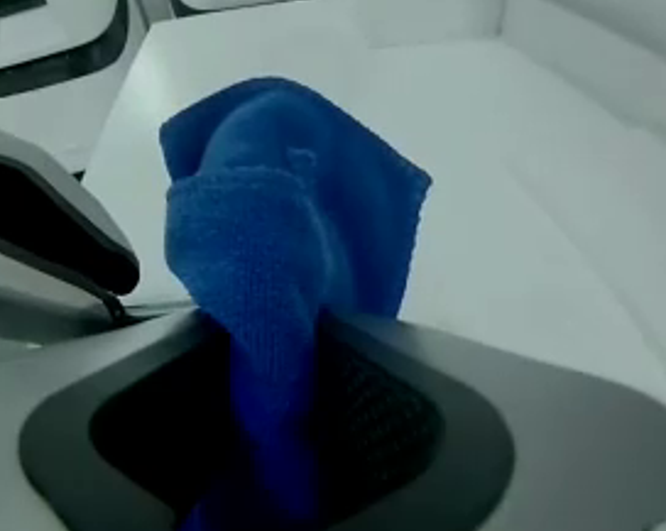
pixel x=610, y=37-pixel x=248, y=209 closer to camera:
pixel x=248, y=209
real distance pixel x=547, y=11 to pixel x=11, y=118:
1349 mm
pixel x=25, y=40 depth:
657 mm
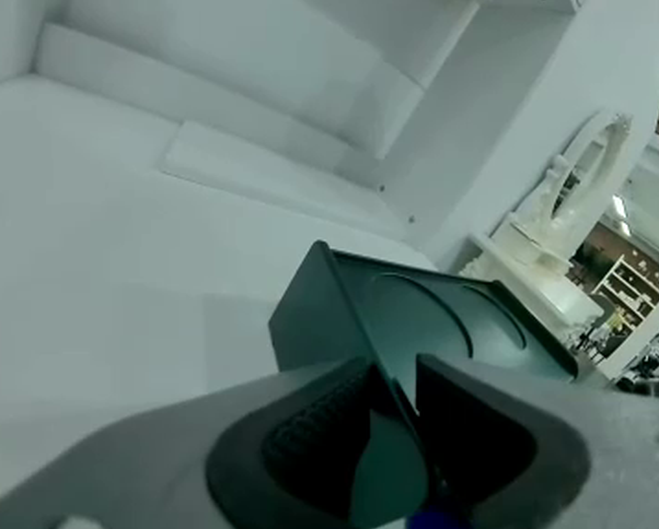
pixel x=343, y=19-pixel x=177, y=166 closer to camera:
pixel x=177, y=166
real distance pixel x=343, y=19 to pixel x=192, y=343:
538 mm
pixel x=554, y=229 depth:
1012 mm
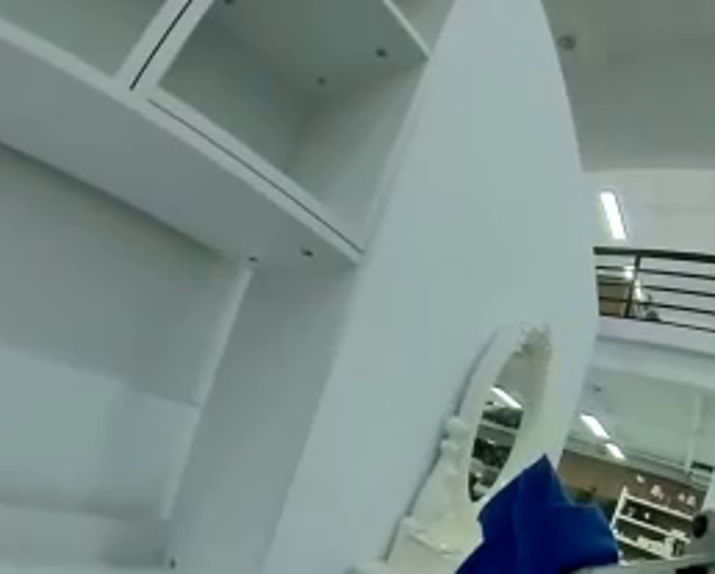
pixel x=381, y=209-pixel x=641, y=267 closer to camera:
pixel x=381, y=209
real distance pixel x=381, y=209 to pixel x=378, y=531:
793 mm
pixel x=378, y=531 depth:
908 mm
